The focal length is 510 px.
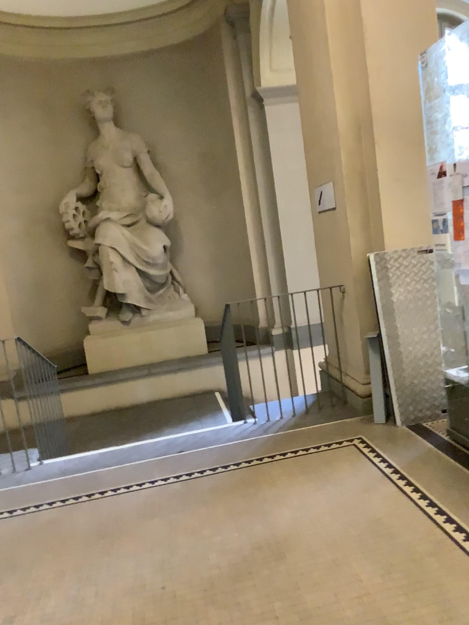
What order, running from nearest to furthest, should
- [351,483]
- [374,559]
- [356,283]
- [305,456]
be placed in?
[374,559] < [351,483] < [305,456] < [356,283]

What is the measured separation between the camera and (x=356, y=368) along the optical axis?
4.18 meters

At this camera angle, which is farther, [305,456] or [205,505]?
[305,456]

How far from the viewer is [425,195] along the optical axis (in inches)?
137

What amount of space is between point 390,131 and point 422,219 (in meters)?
0.67

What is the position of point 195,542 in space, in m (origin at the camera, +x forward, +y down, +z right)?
(2.60, 1.17, -0.20)

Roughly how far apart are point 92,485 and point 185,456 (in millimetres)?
651

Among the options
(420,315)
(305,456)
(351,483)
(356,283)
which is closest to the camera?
(351,483)

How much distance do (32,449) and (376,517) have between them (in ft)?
8.71

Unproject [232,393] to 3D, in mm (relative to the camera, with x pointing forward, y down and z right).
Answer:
(4234, 678, -28)

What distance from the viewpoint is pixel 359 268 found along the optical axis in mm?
3916

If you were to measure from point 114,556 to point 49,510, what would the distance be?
0.80m

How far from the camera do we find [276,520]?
8.82 ft

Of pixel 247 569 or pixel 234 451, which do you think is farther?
pixel 234 451

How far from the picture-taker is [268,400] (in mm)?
4215

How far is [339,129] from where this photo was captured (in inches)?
151

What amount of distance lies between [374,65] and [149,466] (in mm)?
3199

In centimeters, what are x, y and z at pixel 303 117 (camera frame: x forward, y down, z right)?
(418, -157, 55)

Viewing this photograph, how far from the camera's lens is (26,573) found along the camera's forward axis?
2.53 meters

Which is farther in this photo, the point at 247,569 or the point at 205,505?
the point at 205,505

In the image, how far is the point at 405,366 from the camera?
3.71 meters

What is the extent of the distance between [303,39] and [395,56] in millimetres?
704

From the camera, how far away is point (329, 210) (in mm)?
4211
